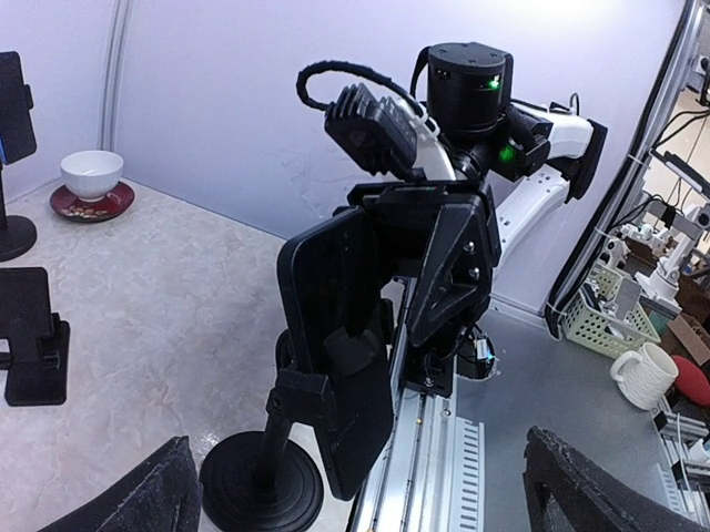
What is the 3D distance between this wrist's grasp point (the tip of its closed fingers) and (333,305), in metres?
0.081

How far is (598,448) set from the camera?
447 mm

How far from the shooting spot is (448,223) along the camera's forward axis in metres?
0.207

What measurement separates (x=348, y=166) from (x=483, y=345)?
378mm

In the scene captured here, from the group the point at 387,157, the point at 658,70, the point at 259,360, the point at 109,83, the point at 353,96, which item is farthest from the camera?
the point at 109,83

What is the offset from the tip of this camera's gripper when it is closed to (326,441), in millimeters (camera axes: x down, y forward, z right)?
(28, 71, -15)

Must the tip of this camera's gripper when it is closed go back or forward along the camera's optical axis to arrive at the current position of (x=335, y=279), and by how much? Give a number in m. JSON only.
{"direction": "forward", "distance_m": 0.073}

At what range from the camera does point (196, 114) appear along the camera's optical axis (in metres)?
0.689

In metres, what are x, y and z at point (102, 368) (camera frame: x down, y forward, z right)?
(0.108, 0.347, -0.269)

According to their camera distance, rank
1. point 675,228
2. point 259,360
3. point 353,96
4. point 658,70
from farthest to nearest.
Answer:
point 675,228 → point 658,70 → point 259,360 → point 353,96

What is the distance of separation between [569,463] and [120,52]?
0.936 metres

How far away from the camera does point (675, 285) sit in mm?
962

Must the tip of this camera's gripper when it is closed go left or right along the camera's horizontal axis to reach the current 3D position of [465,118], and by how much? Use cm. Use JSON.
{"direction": "right", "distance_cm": 7.7}

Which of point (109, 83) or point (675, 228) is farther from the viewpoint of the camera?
point (109, 83)

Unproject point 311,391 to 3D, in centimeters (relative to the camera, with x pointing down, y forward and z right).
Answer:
(5.0, 15.1, -1.8)

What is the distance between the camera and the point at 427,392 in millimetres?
466

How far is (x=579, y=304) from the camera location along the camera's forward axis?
654 millimetres

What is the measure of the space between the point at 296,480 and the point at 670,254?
1282mm

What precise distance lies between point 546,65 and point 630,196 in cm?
26.6

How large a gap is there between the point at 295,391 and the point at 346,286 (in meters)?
0.052

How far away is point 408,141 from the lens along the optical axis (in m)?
0.203

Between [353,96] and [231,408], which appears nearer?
[353,96]

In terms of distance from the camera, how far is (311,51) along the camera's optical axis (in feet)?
1.954

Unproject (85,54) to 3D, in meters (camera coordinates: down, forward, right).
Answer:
(-0.422, 0.569, -0.538)

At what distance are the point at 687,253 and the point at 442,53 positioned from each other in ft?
3.901

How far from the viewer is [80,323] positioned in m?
0.381

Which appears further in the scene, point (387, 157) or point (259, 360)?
point (259, 360)
